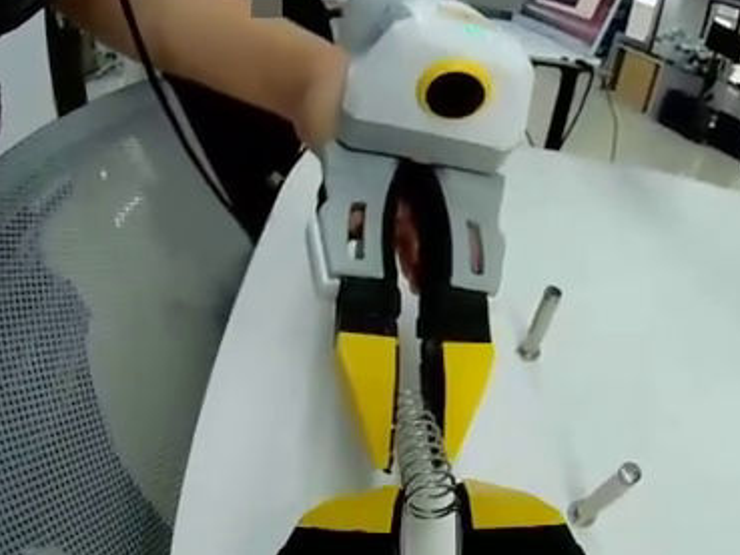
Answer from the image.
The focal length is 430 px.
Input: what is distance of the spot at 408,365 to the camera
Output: The spot at 408,365 sits about 27.6 cm away.
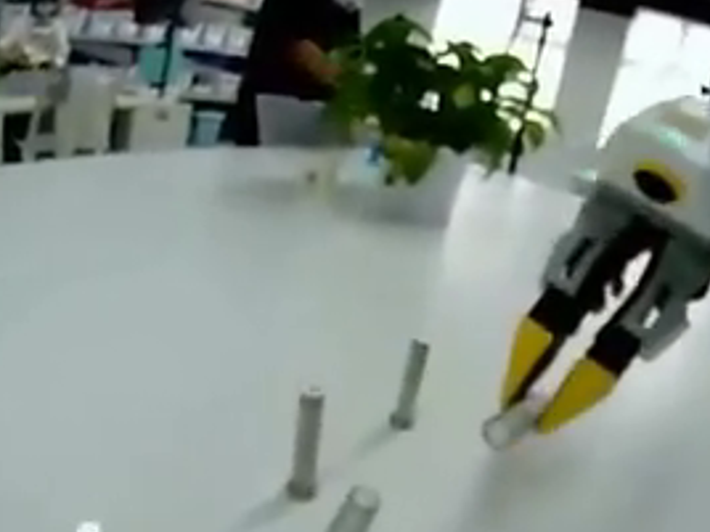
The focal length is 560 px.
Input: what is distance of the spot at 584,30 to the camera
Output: The spot at 584,30 sits about 444.4 cm away.
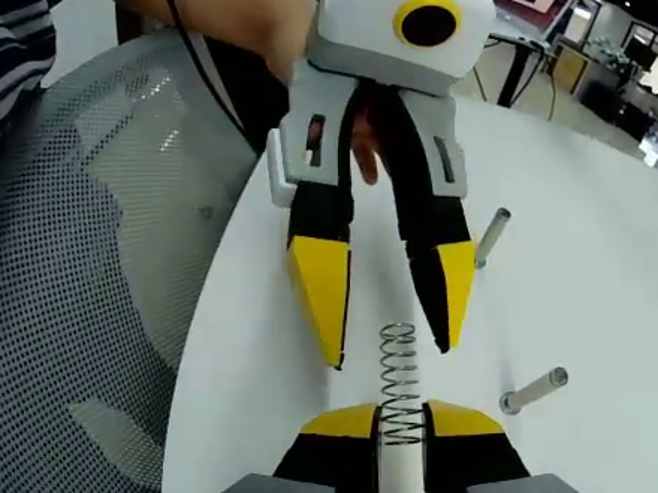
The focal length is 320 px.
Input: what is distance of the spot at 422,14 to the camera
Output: The spot at 422,14 sits about 9.4 cm away.
